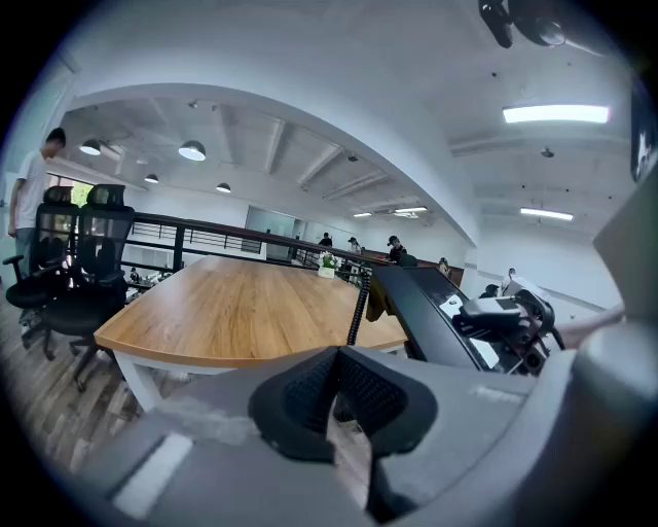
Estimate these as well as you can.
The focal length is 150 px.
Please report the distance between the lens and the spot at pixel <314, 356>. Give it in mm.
88 mm
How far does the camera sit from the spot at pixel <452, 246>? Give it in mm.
4301 mm
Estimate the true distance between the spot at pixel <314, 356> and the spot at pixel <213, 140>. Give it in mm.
5984 mm
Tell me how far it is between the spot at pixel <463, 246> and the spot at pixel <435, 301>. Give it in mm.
5673 mm
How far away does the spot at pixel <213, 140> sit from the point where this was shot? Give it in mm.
3193 mm
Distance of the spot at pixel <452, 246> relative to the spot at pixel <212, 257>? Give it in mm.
5910 mm
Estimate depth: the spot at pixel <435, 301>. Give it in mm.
167 mm
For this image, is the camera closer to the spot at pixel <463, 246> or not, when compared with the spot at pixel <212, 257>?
No
